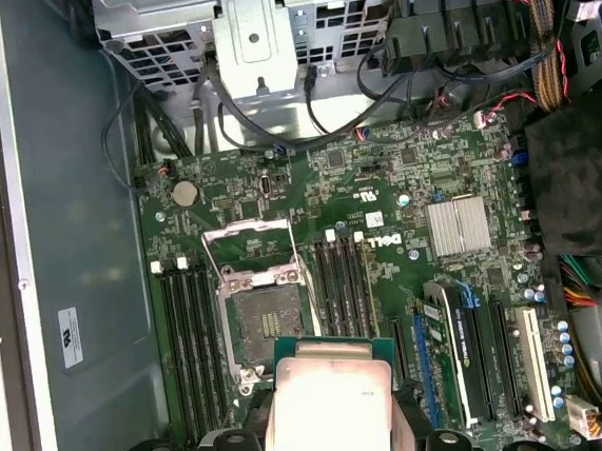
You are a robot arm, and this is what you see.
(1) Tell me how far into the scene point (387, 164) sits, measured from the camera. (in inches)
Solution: around 13.2 inches
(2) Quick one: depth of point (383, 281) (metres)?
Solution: around 0.330 metres
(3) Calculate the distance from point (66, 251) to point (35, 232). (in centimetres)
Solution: around 2.9 centimetres
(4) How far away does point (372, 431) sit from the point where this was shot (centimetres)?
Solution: around 14.7 centimetres
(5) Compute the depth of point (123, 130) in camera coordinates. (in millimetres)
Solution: around 338 millimetres
